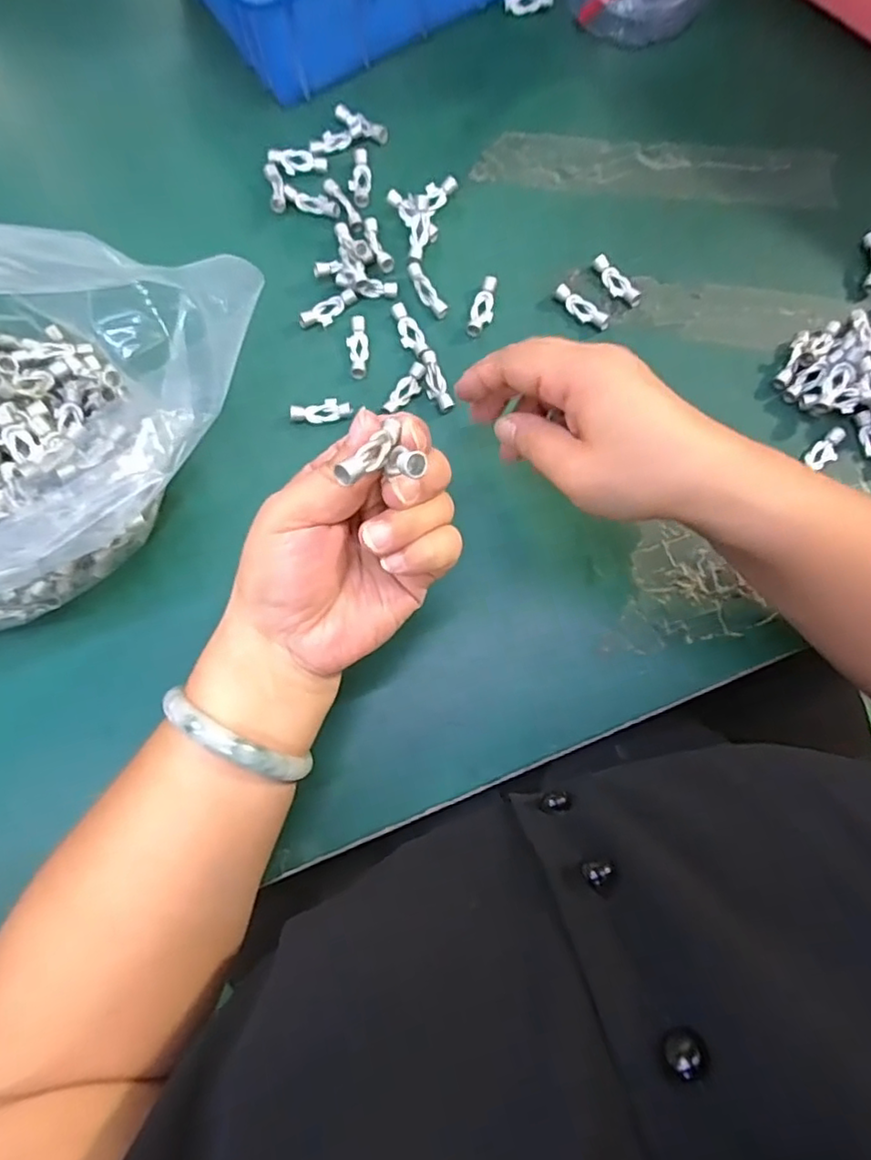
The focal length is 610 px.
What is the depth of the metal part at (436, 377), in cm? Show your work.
Edge pixels: (423, 350), (445, 412)
Real span ≈ 3.9 cm
Span in the image = √((445 − 423)² + (412 − 350)²) = 66 px
Distance = focal length × real span ÷ span in the image = 610 × 3.9 ÷ 66 = 36.0 cm
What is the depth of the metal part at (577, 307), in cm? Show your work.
Edge pixels: (555, 290), (607, 328)
Real span ≈ 3.9 cm
Span in the image = √((607 − 555)² + (328 − 290)²) = 64 px
Distance = focal length × real span ÷ span in the image = 610 × 3.9 ÷ 64 = 37.2 cm
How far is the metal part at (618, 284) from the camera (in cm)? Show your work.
Edge pixels: (593, 260), (637, 305)
Real span ≈ 3.8 cm
Span in the image = √((637 − 593)² + (305 − 260)²) = 63 px
Distance = focal length × real span ÷ span in the image = 610 × 3.8 ÷ 63 = 36.8 cm
